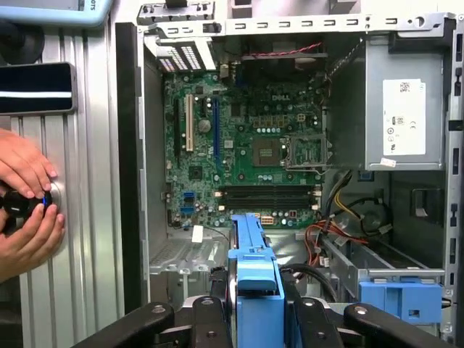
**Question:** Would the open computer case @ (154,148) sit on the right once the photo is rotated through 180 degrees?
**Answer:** yes

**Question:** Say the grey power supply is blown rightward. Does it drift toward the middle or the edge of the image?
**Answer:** the edge

